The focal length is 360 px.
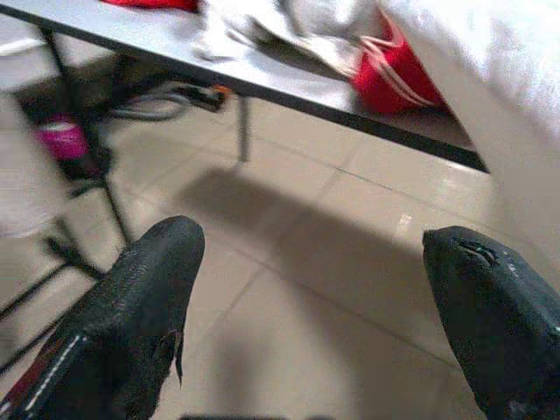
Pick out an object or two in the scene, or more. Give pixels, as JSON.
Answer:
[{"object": "tiled floor", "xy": [333, 289]}]

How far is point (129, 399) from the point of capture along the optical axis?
0.211ft

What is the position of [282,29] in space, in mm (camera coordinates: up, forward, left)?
(183, 359, 1)

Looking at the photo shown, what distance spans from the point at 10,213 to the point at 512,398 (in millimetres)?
767

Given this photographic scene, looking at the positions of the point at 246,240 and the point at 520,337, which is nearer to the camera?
the point at 520,337

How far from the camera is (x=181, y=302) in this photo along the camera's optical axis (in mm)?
77

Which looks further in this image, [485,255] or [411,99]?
[411,99]

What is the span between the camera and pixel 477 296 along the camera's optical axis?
7.3cm

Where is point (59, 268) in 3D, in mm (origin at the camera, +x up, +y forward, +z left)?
(-153, 908, 579)

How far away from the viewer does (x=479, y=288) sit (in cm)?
7.2

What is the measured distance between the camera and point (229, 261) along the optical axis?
3.392 feet

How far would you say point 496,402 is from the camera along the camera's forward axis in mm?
66

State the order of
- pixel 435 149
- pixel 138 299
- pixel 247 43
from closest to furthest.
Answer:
pixel 138 299 < pixel 435 149 < pixel 247 43

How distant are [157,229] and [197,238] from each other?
13 mm

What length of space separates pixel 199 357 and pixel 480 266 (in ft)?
2.86

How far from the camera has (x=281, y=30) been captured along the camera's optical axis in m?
0.36

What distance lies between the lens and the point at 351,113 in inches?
12.14

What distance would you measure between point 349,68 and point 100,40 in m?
0.34
